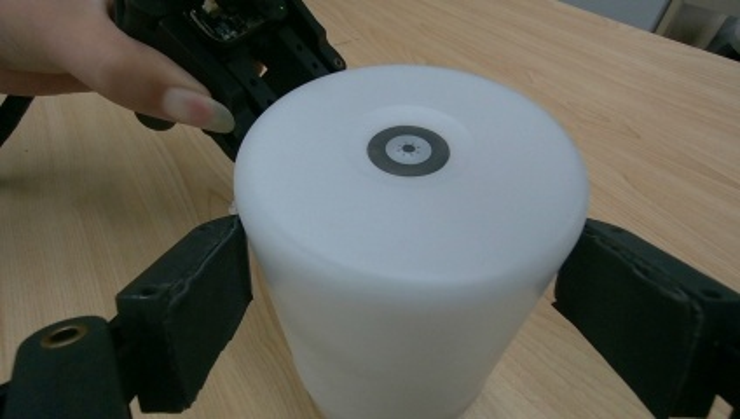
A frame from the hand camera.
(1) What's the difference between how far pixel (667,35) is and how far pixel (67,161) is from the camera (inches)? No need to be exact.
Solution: 40 in.
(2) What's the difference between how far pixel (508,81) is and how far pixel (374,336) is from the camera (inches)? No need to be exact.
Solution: 11 in.
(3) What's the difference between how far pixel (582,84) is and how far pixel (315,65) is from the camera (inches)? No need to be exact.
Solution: 6 in.
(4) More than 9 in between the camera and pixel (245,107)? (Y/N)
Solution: N.
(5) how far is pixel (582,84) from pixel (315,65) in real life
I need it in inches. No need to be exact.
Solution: 11 in.
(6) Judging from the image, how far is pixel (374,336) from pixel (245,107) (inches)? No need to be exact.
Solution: 4 in.
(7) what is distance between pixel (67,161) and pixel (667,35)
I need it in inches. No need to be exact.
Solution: 66 in.
